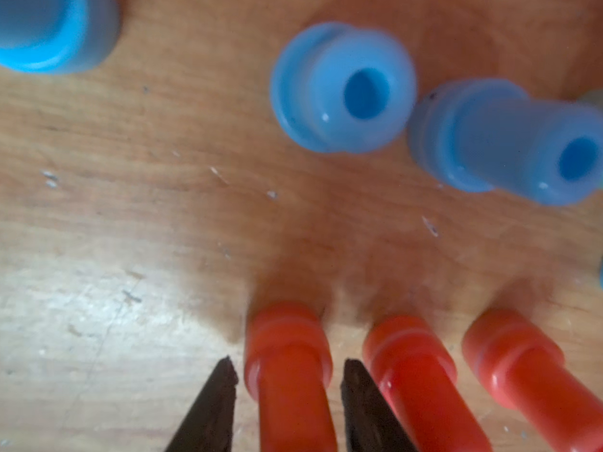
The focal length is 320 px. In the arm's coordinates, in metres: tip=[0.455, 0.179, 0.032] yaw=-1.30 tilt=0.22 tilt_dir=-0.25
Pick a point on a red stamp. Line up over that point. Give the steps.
Red stamp: at (295, 413)
Where the gripper would land: (292, 380)
Error right in the picture ≈ -0.002 m
Error up in the picture ≈ 0.009 m, after correcting for the viewing angle (in raw pixels, the point is below the landing spot)
Picture right, in the arm's axes = (cos(yaw), sin(yaw)) = (cos(-1.30), sin(-1.30)) = (0.267, -0.964)
Picture up, in the arm's axes = (-sin(yaw), cos(yaw)) = (0.964, 0.267)
Move = error right × picture right + error up × picture up = -0.002 × (0.267, -0.964) + 0.009 × (0.964, 0.267) = (0.008, 0.004) m
Goal = tip + move = (0.455, 0.179) + (0.008, 0.004) = (0.463, 0.183) m
Length of the move = √(0.008² + 0.004²) = 0.009 m
Already lined up (within 0.02 m)? 0.009 < 0.02, so yes
